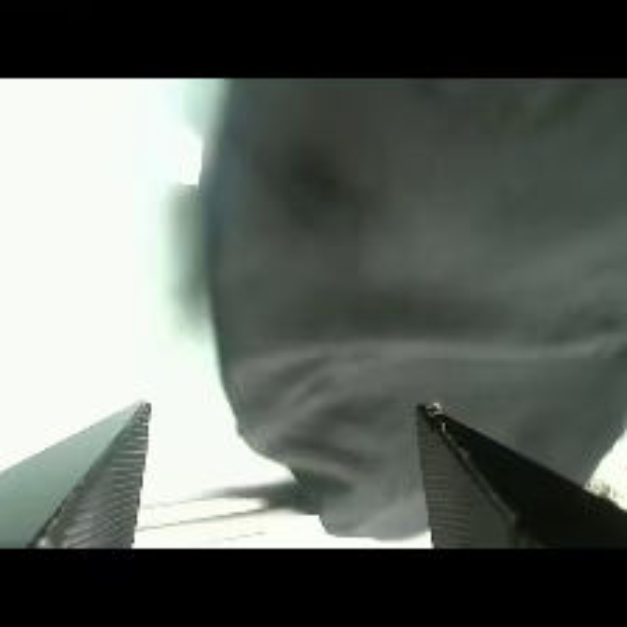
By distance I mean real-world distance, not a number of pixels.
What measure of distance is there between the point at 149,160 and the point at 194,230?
2.4 centimetres

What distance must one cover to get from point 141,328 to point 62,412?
4.1 cm

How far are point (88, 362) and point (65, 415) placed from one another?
26mm

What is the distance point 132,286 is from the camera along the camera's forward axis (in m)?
0.169

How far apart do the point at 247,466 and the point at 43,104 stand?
0.182m

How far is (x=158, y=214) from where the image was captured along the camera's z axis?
153 mm

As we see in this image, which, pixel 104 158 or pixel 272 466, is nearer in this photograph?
pixel 104 158

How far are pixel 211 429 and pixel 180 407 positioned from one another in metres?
0.023

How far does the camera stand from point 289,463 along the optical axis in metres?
0.285

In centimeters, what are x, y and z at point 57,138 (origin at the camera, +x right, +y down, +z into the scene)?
(-4.5, -3.6, 13.0)

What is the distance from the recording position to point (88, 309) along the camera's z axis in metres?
0.169

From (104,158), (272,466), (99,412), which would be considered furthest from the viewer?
(272,466)

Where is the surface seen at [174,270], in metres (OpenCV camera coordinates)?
(-0.029, -0.014, 0.169)

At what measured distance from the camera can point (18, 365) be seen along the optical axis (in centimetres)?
17.7

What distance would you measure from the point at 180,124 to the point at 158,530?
8.14 inches

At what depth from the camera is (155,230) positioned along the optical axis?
15.7 centimetres

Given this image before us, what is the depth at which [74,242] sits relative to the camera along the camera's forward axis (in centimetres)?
15.1

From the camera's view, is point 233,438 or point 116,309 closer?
point 116,309

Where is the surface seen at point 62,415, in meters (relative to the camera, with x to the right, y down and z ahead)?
(-0.069, 0.027, 0.201)

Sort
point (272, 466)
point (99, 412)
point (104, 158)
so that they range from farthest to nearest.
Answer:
1. point (272, 466)
2. point (99, 412)
3. point (104, 158)

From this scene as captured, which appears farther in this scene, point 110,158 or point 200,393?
point 200,393

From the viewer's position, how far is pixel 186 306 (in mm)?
181

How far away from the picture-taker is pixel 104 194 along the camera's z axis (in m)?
0.144
